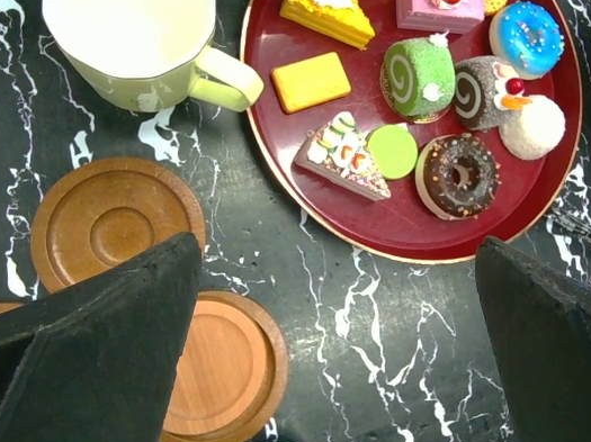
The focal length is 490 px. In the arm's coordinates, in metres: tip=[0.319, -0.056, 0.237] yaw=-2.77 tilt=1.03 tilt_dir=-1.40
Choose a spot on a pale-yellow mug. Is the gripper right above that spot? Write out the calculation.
Pale-yellow mug: pixel (128, 0)
Where the gripper would land: (243, 241)
Error right in the image ~ -0.075 m
Error up in the image ~ 0.122 m
Image right, in the arm's axes = (cos(yaw), sin(yaw)) = (cos(-2.77), sin(-2.77)) = (-0.932, -0.363)
Image up, in the arm's axes = (-sin(yaw), cos(yaw)) = (0.363, -0.932)
Move = error right * image right + error up * image up = -0.075 * (-0.932, -0.363) + 0.122 * (0.363, -0.932) = (0.114, -0.086) m
Target = tip + move = (0.319, -0.056) + (0.114, -0.086) = (0.433, -0.142) m
Distance to move = sqrt(0.114**2 + (-0.086)**2) = 0.143 m
Lined up (within 0.02 m)? 0.143 >= 0.02, so no
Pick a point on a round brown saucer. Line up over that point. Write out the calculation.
Round brown saucer: pixel (122, 203)
Where the gripper would land: (243, 241)
Error right in the image ~ -0.084 m
Error up in the image ~ 0.025 m
Image right, in the arm's axes = (cos(yaw), sin(yaw)) = (cos(-2.77), sin(-2.77)) = (-0.932, -0.363)
Image up, in the arm's axes = (-sin(yaw), cos(yaw)) = (0.363, -0.932)
Move = error right * image right + error up * image up = -0.084 * (-0.932, -0.363) + 0.025 * (0.363, -0.932) = (0.087, 0.007) m
Target = tip + move = (0.319, -0.056) + (0.087, 0.007) = (0.406, -0.049) m
Distance to move = sqrt(0.087**2 + 0.007**2) = 0.087 m
Lined up to begin with (within 0.02 m)? 0.087 >= 0.02, so no
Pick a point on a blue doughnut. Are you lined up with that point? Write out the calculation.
Blue doughnut: pixel (526, 36)
Where the gripper would land: (243, 241)
Error right in the image ~ 0.227 m
Error up in the image ~ 0.175 m
Image right, in the arm's axes = (cos(yaw), sin(yaw)) = (cos(-2.77), sin(-2.77)) = (-0.932, -0.363)
Image up, in the arm's axes = (-sin(yaw), cos(yaw)) = (0.363, -0.932)
Move = error right * image right + error up * image up = 0.227 * (-0.932, -0.363) + 0.175 * (0.363, -0.932) = (-0.148, -0.246) m
Target = tip + move = (0.319, -0.056) + (-0.148, -0.246) = (0.171, -0.302) m
Distance to move = sqrt((-0.148)**2 + (-0.246)**2) = 0.287 m
Lined up (within 0.02 m)? 0.287 >= 0.02, so no
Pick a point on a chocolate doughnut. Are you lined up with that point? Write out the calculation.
Chocolate doughnut: pixel (456, 169)
Where the gripper would land: (243, 241)
Error right in the image ~ 0.169 m
Error up in the image ~ 0.060 m
Image right, in the arm's axes = (cos(yaw), sin(yaw)) = (cos(-2.77), sin(-2.77)) = (-0.932, -0.363)
Image up, in the arm's axes = (-sin(yaw), cos(yaw)) = (0.363, -0.932)
Move = error right * image right + error up * image up = 0.169 * (-0.932, -0.363) + 0.060 * (0.363, -0.932) = (-0.136, -0.117) m
Target = tip + move = (0.319, -0.056) + (-0.136, -0.117) = (0.183, -0.173) m
Distance to move = sqrt((-0.136)**2 + (-0.117)**2) = 0.179 m
Lined up (within 0.02 m)? 0.179 >= 0.02, so no
